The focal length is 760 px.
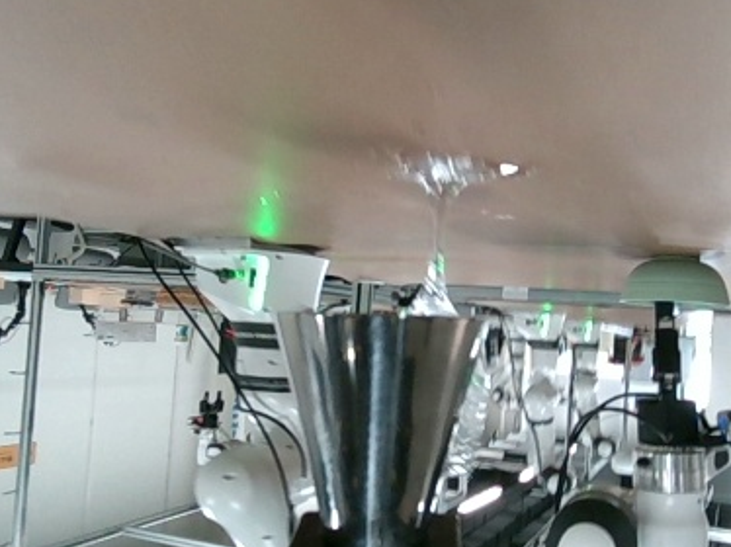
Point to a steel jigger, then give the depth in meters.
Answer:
(378, 428), 0.135 meters

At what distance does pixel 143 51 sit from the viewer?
32.1 centimetres

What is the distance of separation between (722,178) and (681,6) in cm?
26.2

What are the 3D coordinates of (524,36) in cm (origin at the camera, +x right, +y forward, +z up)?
(5.7, 26.8, 8.4)

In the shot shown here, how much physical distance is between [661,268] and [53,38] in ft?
2.466

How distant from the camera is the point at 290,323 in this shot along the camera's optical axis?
5.54 inches

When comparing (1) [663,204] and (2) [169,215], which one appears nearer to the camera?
(1) [663,204]

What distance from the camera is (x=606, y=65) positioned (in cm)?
28.8

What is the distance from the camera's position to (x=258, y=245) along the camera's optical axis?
1096 millimetres

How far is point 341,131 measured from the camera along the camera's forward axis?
42.8 centimetres

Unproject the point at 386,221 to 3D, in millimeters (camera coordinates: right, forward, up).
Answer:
(22, 772, 52)

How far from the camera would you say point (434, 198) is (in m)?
0.616

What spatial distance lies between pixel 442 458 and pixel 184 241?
1.049 metres

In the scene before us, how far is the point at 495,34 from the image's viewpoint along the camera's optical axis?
268mm

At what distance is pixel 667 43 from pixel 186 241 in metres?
0.958

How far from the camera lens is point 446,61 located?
0.302 m

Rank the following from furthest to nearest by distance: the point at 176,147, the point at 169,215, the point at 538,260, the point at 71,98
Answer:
the point at 538,260, the point at 169,215, the point at 176,147, the point at 71,98
